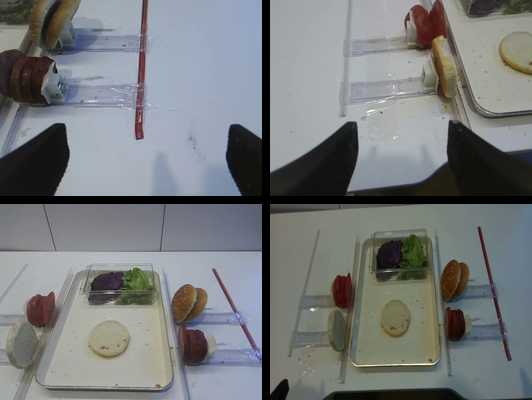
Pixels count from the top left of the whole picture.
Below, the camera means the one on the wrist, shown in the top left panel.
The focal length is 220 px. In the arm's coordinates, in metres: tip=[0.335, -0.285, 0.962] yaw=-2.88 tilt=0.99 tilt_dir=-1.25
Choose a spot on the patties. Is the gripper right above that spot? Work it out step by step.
Patties: at (24, 82)
Spot straight below the gripper: (159, 192)
Offset right in the image ≈ -0.164 m
Offset up in the image ≈ 0.116 m
Image right, in the arm's axes = (cos(yaw), sin(yaw)) = (cos(-2.88), sin(-2.88)) = (-0.966, -0.259)
Image up, in the arm's axes = (-sin(yaw), cos(yaw)) = (0.259, -0.966)
Move = offset right × image right + offset up × image up = -0.164 × (-0.966, -0.259) + 0.116 × (0.259, -0.966) = (0.188, -0.070) m
Goal = tip + move = (0.335, -0.285) + (0.188, -0.070) = (0.523, -0.355) m
Distance to move = √(0.188² + (-0.070)²) = 0.201 m
Lined up (within 0.02 m)? 0.201 ≥ 0.02, so no
